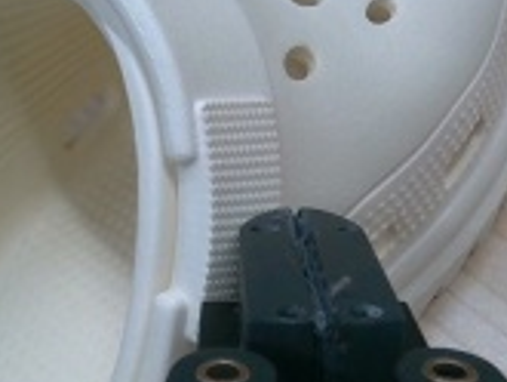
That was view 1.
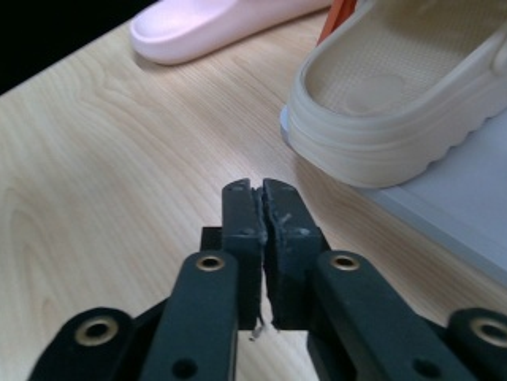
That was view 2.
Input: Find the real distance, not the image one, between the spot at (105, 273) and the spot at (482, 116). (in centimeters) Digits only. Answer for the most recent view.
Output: 23.9
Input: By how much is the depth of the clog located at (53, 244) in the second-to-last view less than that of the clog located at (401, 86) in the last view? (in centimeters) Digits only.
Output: 3.2
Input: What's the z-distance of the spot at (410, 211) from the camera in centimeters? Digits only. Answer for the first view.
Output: 13.6
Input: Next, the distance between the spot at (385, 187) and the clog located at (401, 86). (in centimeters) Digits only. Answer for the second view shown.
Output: 5.8
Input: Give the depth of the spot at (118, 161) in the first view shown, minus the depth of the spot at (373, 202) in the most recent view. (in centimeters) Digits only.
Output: -3.6
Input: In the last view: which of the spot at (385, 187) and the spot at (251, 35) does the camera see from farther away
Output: spot at (251, 35)
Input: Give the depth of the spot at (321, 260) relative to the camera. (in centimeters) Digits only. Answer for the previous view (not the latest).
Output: 8.7
